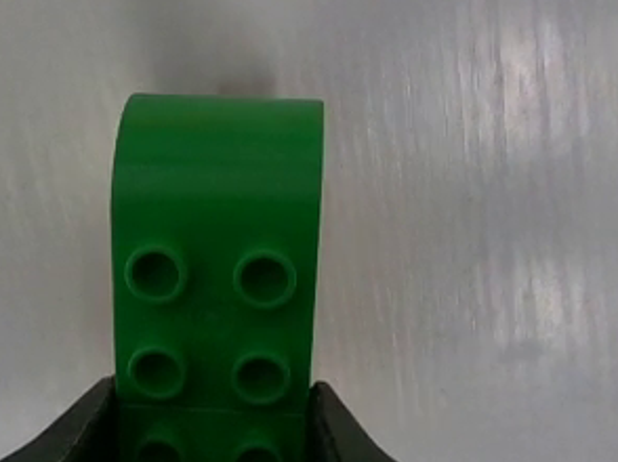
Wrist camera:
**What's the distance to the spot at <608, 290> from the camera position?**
176 mm

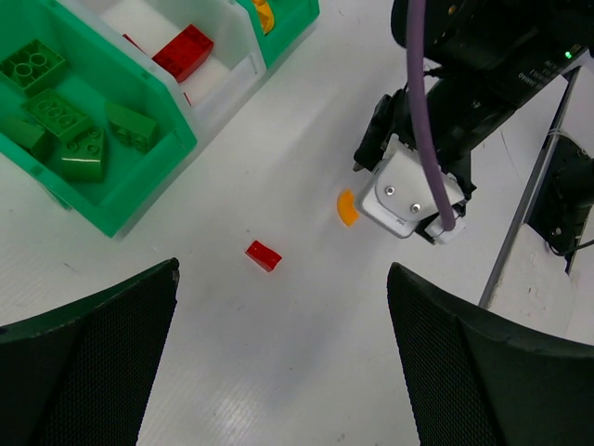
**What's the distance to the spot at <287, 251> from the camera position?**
384 mm

